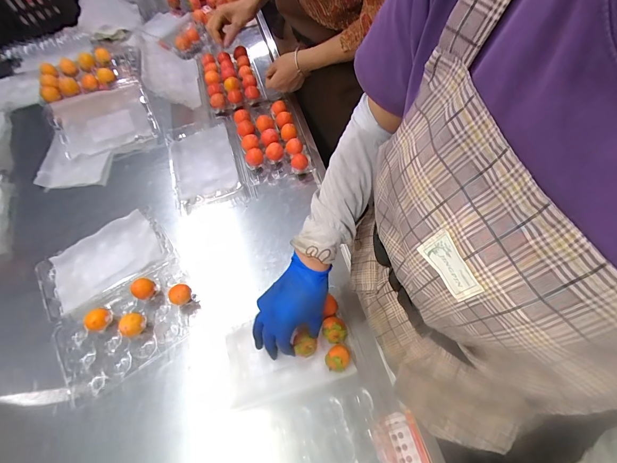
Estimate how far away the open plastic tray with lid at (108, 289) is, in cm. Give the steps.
Edge pixels: (52, 338), (181, 265)
Physical size ~ 26.4 cm
Apparent size = sqrt((181 - 52)**2 + (338 - 265)**2) = 148 px
Focal length ~ 320 px
Depth = focal length * physical size / apparent size = 320 * 26.4 / 148 = 57.1 cm
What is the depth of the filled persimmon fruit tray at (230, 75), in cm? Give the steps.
Edge pixels: (222, 50), (238, 108)
Physical size ~ 15.1 cm
Apparent size = sqrt((238 - 222)**2 + (108 - 50)**2) = 60 px
Depth = focal length * physical size / apparent size = 320 * 15.1 / 60 = 80.5 cm
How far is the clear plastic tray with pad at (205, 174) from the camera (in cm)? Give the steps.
Edge pixels: (189, 129), (212, 203)
Physical size ~ 17.3 cm
Apparent size = sqrt((212 - 189)**2 + (203 - 129)**2) = 77 px
Depth = focal length * physical size / apparent size = 320 * 17.3 / 77 = 71.9 cm
